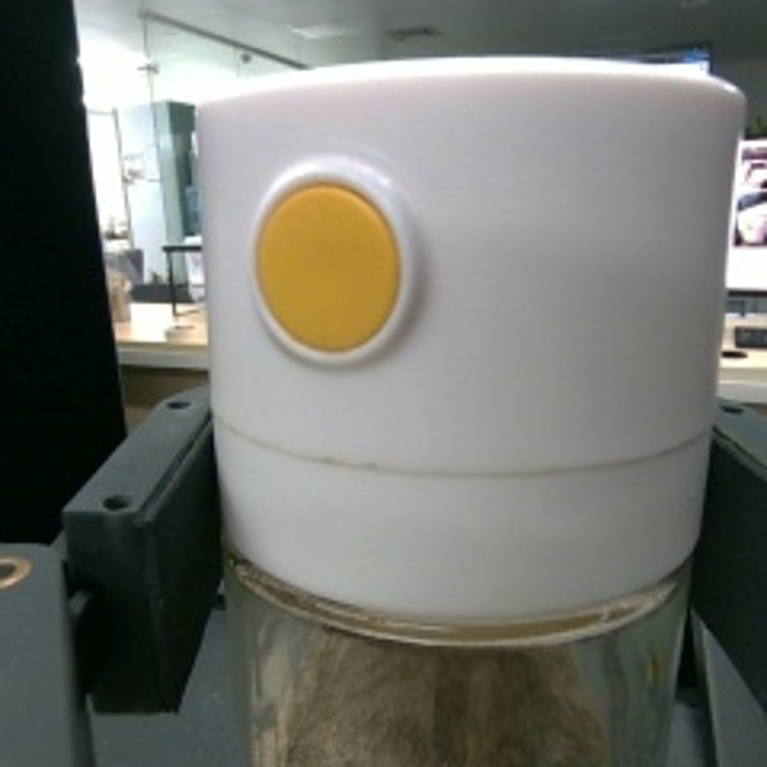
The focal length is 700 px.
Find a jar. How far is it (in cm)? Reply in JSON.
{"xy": [468, 417], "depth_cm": 6.2}
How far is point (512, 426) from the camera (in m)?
0.063
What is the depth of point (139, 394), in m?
1.766
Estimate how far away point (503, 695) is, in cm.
6.9
